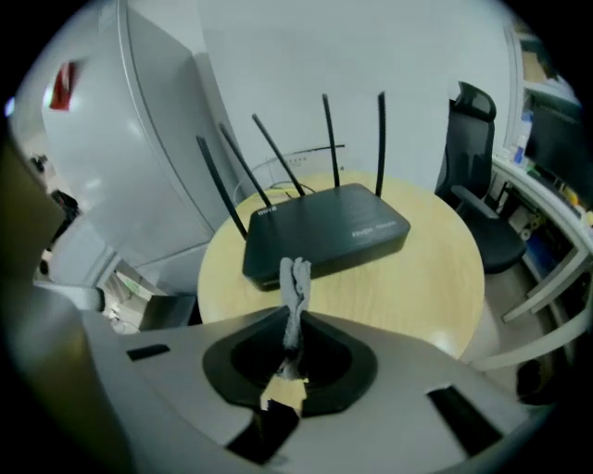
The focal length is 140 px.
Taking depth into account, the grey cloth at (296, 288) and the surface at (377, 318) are 11 cm apart.
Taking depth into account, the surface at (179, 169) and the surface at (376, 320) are 53 cm apart.
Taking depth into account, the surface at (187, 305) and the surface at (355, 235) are 69 cm apart.
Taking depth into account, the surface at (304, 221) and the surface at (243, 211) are 26 cm apart.
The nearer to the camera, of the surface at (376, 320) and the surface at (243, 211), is the surface at (376, 320).
